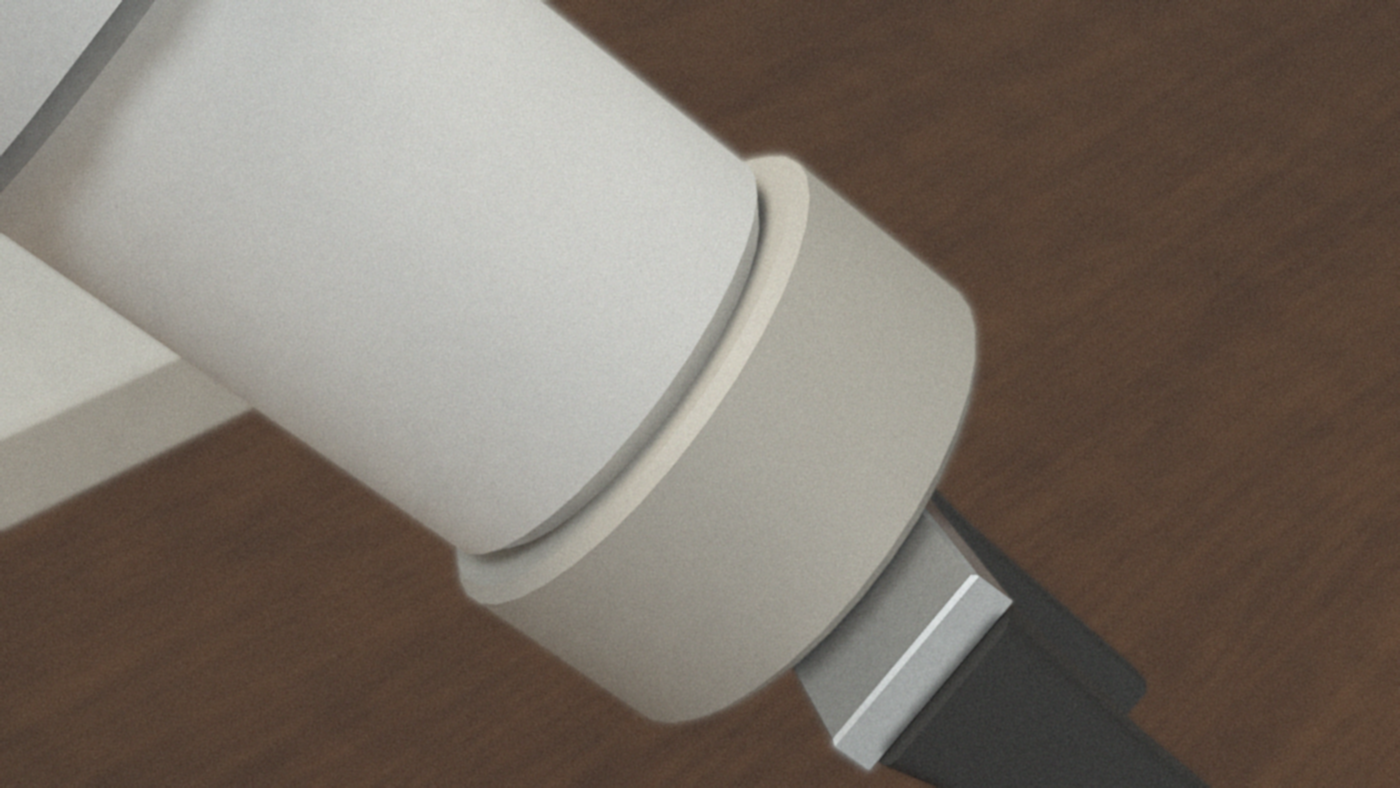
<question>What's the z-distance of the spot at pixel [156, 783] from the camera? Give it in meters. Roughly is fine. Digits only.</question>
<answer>1.7</answer>
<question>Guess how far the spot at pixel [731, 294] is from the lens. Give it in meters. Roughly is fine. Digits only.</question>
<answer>0.3</answer>
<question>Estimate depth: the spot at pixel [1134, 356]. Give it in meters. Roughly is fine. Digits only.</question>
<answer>2.2</answer>
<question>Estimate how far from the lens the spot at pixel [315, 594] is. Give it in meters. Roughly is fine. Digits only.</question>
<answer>1.9</answer>
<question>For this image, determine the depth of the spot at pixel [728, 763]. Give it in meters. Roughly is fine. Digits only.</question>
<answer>1.7</answer>
